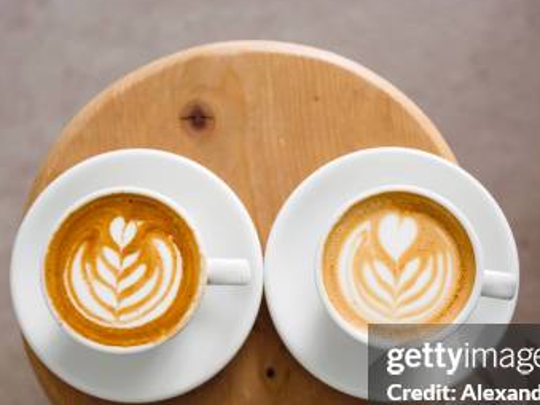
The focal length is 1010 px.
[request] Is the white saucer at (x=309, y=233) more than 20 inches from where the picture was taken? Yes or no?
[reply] yes
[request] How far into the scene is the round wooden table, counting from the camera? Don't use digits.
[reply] twenty-five inches
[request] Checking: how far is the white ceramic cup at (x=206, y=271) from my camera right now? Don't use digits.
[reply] twenty-two inches
